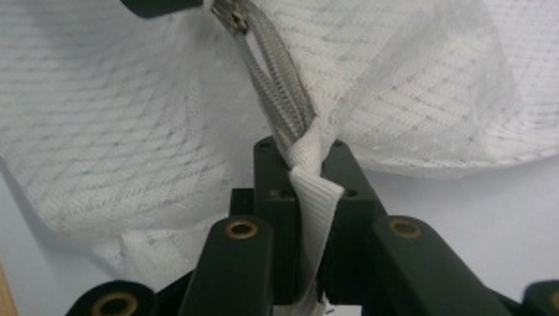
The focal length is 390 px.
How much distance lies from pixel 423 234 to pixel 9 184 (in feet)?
0.46

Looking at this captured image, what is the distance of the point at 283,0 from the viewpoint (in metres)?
0.10

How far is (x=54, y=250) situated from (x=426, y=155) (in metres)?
0.13

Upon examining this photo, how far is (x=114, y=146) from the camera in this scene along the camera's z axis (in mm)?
130

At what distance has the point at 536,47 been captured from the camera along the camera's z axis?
7.69 inches

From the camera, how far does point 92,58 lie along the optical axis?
15.4 centimetres

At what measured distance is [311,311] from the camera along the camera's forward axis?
0.09 meters

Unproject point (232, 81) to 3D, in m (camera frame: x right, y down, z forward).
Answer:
(-0.017, -0.027, 0.139)

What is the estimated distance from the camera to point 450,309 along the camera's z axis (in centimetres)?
5.3

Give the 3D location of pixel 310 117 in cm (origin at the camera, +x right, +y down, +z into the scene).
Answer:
(0.7, -1.0, 9.2)

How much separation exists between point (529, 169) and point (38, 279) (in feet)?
0.65

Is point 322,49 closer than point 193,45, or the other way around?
point 322,49

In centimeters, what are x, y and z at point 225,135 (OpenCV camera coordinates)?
(-1.9, -0.8, 13.4)

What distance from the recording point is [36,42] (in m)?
0.15

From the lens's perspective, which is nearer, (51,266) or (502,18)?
(51,266)

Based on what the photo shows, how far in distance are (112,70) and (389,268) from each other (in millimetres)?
134

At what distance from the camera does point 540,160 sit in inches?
6.90

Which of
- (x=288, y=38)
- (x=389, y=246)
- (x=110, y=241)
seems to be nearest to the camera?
(x=389, y=246)

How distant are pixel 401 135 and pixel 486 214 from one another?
0.204ft

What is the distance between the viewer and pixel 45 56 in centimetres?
15.1

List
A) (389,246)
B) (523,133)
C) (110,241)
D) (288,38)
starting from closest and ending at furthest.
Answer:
(389,246) → (288,38) → (110,241) → (523,133)

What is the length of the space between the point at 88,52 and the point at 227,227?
4.76 inches

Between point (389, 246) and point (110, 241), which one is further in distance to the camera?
point (110, 241)
